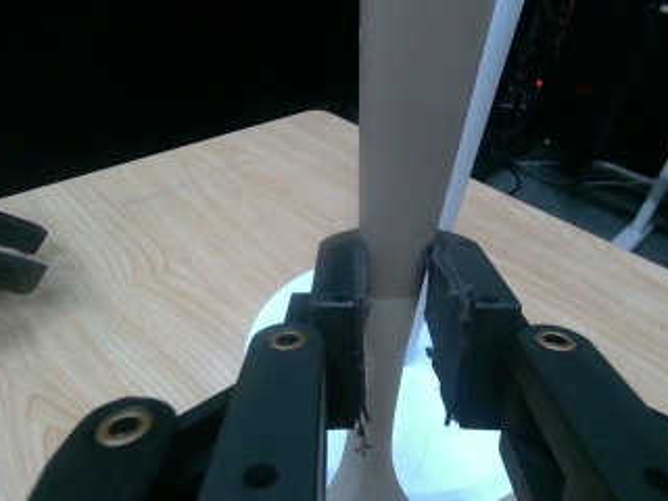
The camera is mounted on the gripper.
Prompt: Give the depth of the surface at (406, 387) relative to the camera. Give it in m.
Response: Approximately 0.292 m.

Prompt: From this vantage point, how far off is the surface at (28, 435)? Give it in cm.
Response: Approximately 26.4 cm.

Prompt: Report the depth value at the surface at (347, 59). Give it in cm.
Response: Approximately 126.7 cm.

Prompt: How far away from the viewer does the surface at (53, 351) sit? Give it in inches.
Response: Approximately 12.2 in.

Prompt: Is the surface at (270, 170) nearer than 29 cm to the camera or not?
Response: No.

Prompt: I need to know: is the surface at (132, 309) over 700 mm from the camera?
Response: No.

